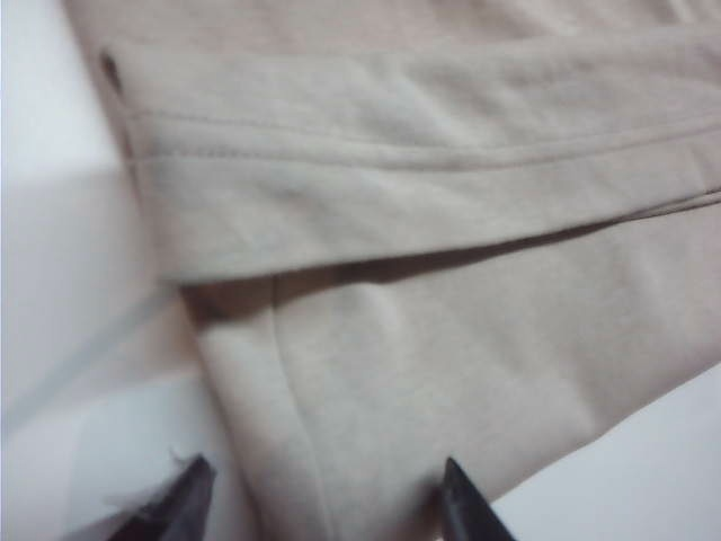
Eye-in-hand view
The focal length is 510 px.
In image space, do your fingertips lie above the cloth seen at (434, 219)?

no

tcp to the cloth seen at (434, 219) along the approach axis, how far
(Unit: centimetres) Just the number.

5.0

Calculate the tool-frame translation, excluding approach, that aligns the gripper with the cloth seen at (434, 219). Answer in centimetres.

right 2.4 and up 3.1

